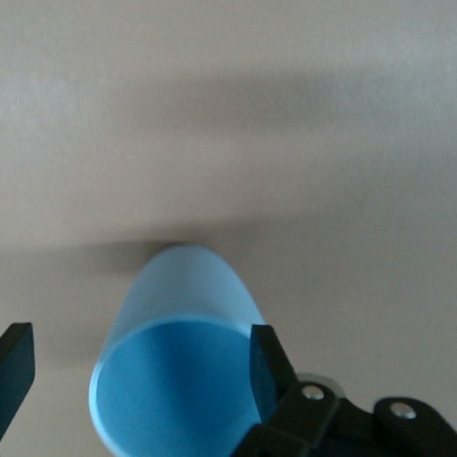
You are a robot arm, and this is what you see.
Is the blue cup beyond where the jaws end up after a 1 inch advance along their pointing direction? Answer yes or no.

Yes.

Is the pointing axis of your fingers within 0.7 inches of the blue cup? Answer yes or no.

No.

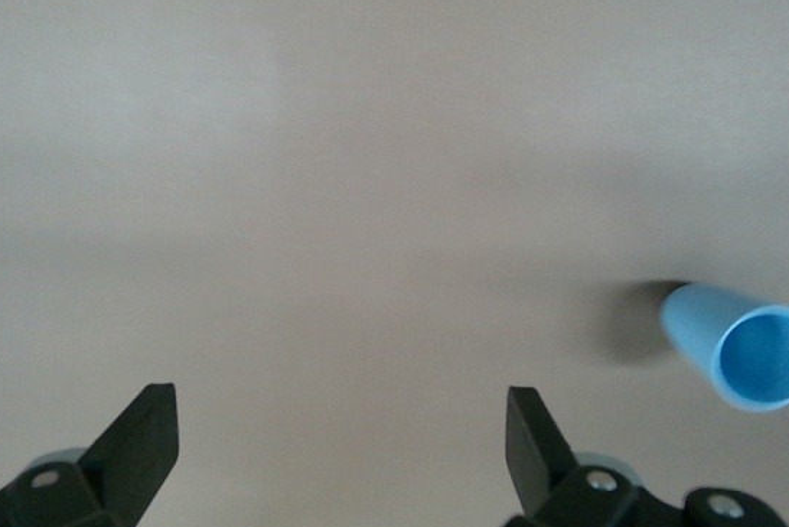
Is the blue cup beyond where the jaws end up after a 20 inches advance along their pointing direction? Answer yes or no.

No.

